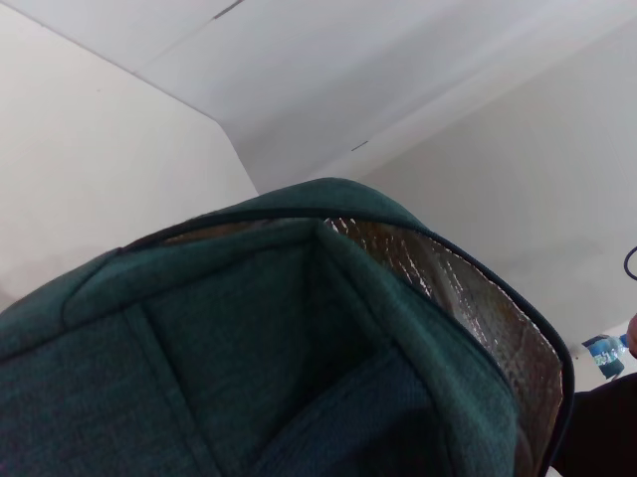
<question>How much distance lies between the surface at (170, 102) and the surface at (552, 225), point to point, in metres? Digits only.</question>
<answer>1.24</answer>
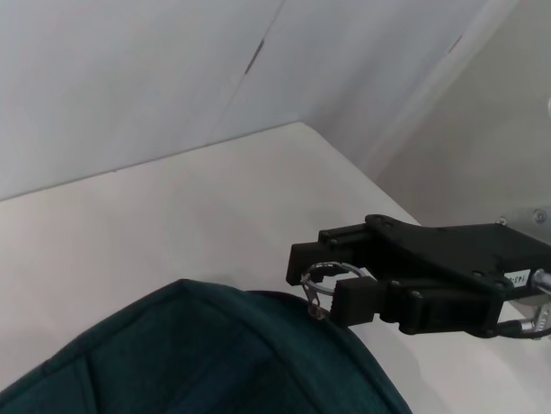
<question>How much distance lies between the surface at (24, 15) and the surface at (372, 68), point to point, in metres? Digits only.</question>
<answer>0.66</answer>
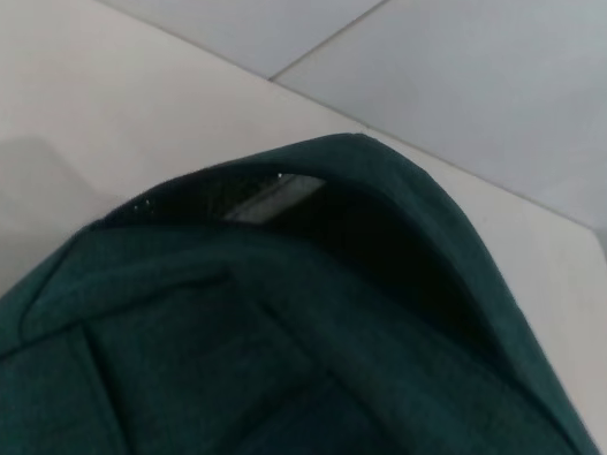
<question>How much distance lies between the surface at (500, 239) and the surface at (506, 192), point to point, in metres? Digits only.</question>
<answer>0.07</answer>
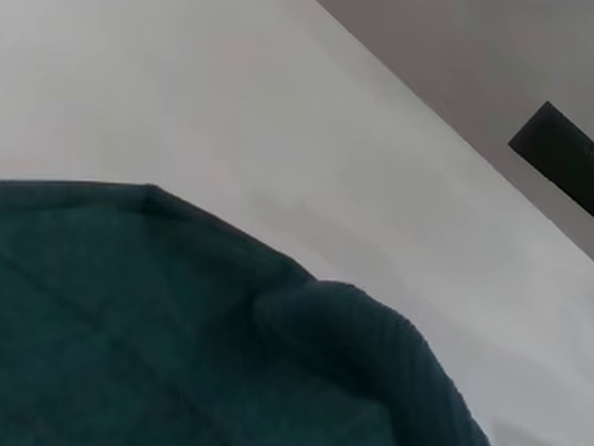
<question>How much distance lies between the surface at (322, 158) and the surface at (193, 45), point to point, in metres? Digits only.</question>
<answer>0.08</answer>
